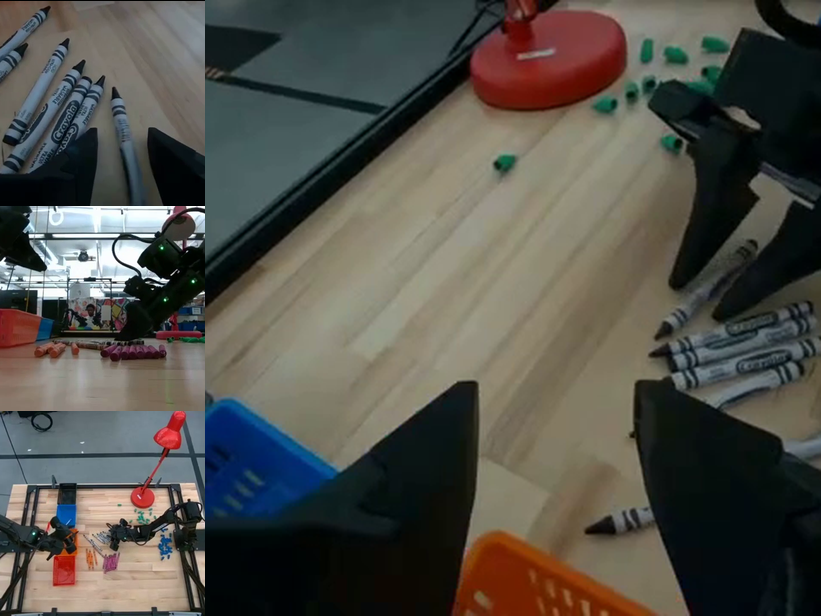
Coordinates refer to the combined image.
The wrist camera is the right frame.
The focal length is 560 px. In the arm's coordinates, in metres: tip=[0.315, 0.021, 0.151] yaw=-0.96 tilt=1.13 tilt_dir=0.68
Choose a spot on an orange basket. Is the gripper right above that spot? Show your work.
Orange basket: pixel (528, 574)
Where the gripper would land: (592, 584)
Gap right in the picture ≈ -0.022 m
Gap up in the picture ≈ 0.008 m
Picture right, in the arm's axes = (cos(yaw), sin(yaw)) = (cos(-0.96), sin(-0.96)) = (0.574, -0.819)
Picture up, in the arm's axes = (-sin(yaw), cos(yaw)) = (0.819, 0.574)
Move = gap right × picture right + gap up × picture up = -0.022 × (0.574, -0.819) + 0.008 × (0.819, 0.574) = (-0.006, 0.023) m
Target = tip + move = (0.315, 0.021) + (-0.006, 0.023) = (0.309, 0.044) m
Distance to move = √((-0.006)² + 0.023²) = 0.024 m
Lined up (within 0.02 m)? 0.024 ≥ 0.02, so no
